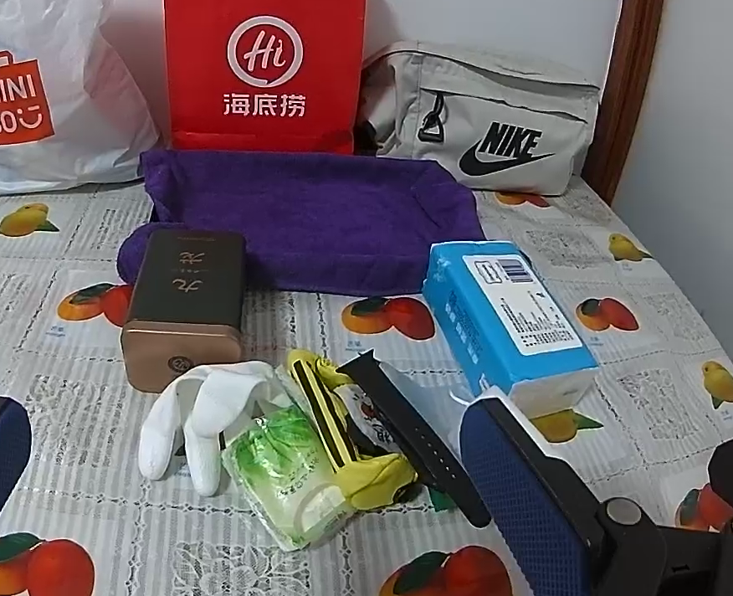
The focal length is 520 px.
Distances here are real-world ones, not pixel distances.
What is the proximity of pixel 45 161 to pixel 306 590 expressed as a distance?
49.2 centimetres

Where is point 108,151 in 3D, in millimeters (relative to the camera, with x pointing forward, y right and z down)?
(504, -284, -163)

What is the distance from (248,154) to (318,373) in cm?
34.8

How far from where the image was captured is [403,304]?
0.471 meters

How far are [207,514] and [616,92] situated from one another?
0.876 m

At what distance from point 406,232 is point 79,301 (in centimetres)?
34.2

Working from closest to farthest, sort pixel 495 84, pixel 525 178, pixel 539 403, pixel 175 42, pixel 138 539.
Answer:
pixel 138 539, pixel 539 403, pixel 175 42, pixel 495 84, pixel 525 178

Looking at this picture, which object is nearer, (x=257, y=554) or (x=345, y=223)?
(x=257, y=554)

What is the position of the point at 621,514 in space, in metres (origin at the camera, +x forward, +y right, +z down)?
(0.076, 0.046, 0.037)

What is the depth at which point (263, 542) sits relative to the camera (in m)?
0.280

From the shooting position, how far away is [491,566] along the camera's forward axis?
290 mm

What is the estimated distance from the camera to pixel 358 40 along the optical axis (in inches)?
21.15

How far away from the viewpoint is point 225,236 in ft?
1.310

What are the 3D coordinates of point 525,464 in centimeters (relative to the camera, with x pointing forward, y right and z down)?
(9.1, 3.1, 3.1)

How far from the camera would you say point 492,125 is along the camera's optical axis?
624mm

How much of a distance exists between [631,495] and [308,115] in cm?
52.0

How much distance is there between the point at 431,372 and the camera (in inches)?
16.42

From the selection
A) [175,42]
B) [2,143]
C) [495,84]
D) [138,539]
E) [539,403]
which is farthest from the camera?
[495,84]

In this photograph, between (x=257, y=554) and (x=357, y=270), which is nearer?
(x=257, y=554)

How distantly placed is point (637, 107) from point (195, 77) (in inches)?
28.66

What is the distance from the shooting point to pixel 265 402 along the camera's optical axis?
11.76 inches

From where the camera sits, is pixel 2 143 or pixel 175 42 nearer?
pixel 2 143

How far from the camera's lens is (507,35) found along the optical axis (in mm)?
702
